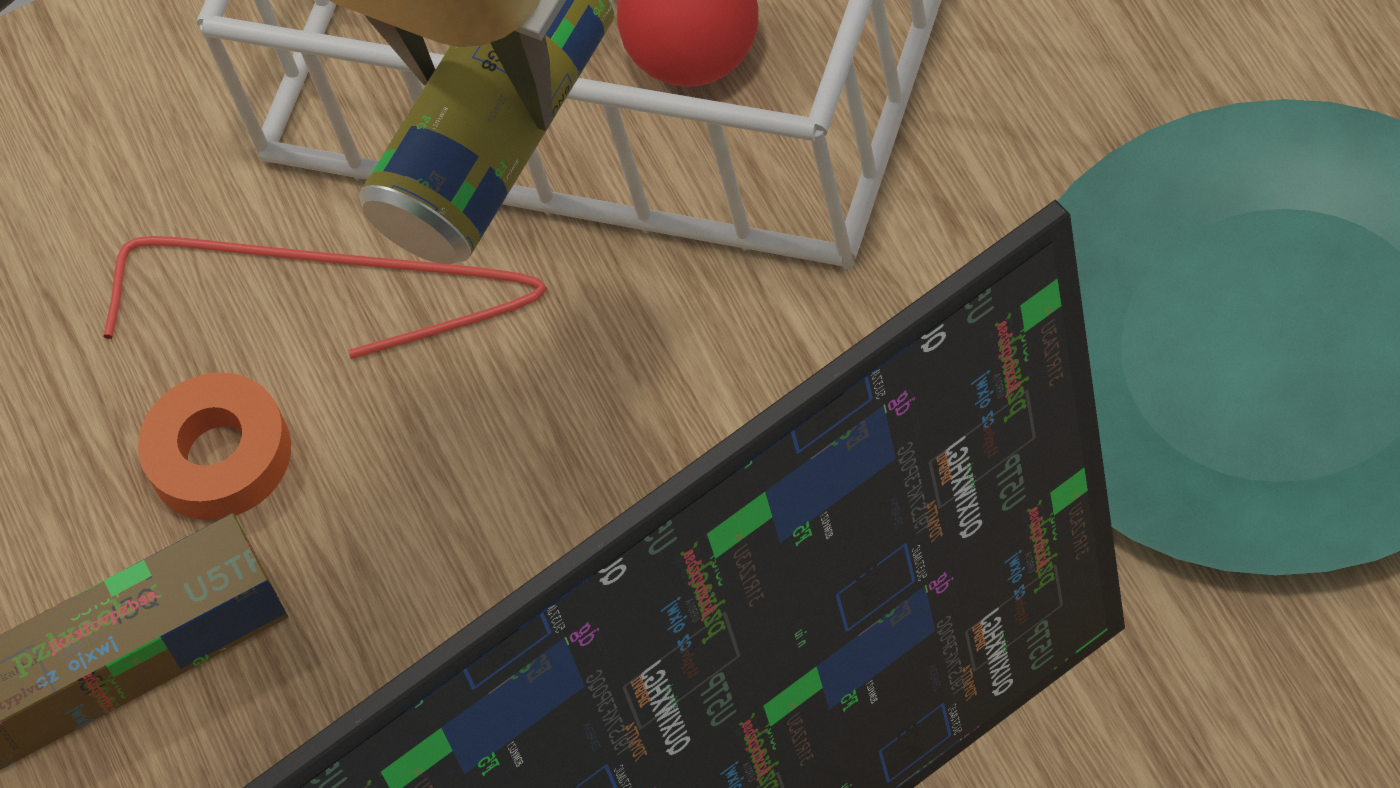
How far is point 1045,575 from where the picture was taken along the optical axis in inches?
58.30

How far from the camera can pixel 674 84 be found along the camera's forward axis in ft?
6.16

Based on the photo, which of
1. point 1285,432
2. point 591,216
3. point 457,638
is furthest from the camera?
point 591,216

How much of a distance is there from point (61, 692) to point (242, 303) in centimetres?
23.6

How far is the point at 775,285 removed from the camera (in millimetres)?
1828

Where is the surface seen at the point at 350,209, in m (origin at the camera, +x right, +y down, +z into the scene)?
(-0.174, -0.092, 1.889)

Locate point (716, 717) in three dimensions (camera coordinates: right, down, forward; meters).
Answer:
(0.006, 0.119, 1.390)

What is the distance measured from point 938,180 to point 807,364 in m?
0.12

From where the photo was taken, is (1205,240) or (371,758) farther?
(1205,240)

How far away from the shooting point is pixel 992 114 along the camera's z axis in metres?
1.86

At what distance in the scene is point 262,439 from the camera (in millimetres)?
1807

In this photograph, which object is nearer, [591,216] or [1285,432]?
[1285,432]

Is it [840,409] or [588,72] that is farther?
[588,72]

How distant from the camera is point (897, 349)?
4.216 ft

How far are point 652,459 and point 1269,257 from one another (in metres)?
0.31

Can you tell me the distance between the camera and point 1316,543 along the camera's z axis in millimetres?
1698

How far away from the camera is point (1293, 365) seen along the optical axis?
1757mm

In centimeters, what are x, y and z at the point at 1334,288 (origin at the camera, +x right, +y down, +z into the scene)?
(29.7, -4.9, 177.4)

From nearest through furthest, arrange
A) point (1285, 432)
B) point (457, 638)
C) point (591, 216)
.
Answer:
point (457, 638)
point (1285, 432)
point (591, 216)

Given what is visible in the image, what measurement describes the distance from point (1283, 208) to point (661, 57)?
1.017 feet

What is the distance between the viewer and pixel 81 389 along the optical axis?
1.86 meters

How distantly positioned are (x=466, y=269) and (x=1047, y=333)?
565mm

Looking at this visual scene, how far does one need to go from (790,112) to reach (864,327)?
5.20 inches
